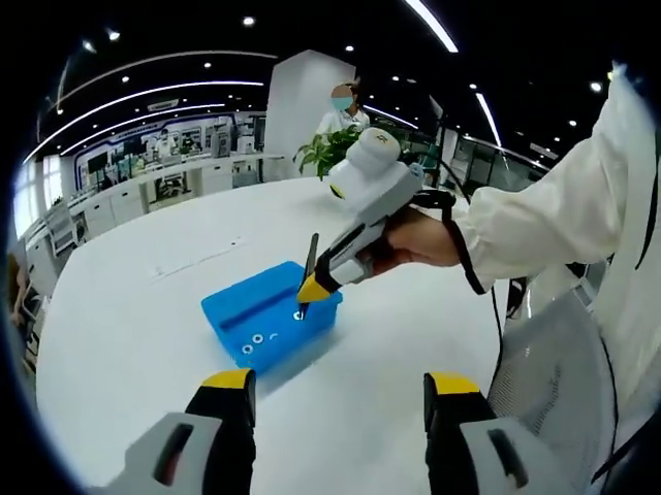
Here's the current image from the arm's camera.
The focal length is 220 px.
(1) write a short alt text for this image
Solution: a person in white sleeves uses a handheld gripper device over a blue tray holding small ring-shaped parts.
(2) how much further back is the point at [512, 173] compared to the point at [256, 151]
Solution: 0.8 m
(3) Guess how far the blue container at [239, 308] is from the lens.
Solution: 0.3 m
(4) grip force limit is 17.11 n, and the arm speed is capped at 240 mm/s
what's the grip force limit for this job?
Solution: the grip force limit is 17.11 n.
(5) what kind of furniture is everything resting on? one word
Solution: table
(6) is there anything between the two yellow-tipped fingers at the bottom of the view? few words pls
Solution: no, nothing held
